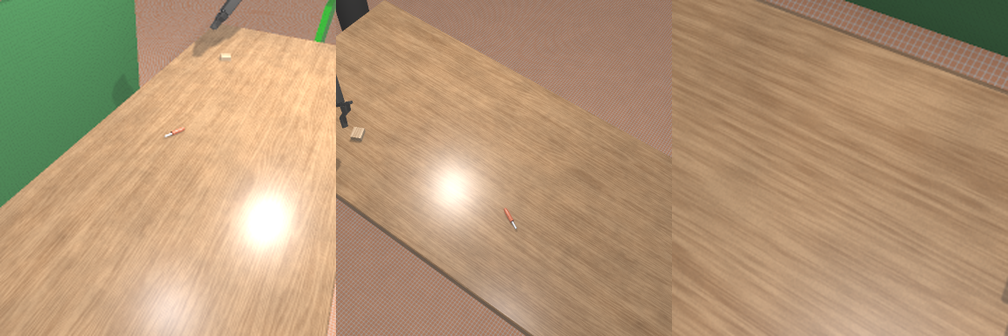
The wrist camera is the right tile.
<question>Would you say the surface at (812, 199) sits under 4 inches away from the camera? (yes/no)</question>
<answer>no</answer>
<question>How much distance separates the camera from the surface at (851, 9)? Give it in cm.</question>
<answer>~125.9 centimetres</answer>
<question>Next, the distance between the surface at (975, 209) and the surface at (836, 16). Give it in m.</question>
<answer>~1.089 metres</answer>
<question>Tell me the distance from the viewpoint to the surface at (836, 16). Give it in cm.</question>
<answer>~126.6 centimetres</answer>
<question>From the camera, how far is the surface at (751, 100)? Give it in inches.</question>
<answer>~9.9 inches</answer>
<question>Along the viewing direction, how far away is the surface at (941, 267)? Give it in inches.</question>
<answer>~8.1 inches</answer>
